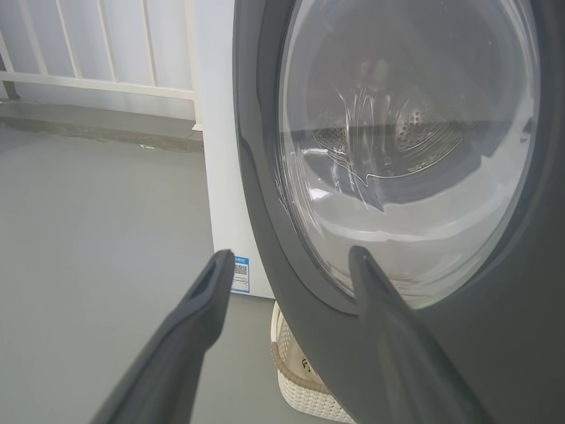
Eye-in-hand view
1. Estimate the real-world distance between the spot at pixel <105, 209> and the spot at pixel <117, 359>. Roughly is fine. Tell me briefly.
Around 54 centimetres.
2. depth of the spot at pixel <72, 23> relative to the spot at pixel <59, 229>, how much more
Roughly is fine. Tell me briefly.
Roughly 27 centimetres farther from the camera.
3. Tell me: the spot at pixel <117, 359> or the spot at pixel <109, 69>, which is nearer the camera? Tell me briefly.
The spot at pixel <117, 359>, by the look of it.
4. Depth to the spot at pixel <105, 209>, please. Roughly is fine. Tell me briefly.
It's 92 centimetres away.
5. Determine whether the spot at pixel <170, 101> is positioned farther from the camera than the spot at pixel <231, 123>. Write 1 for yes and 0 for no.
1
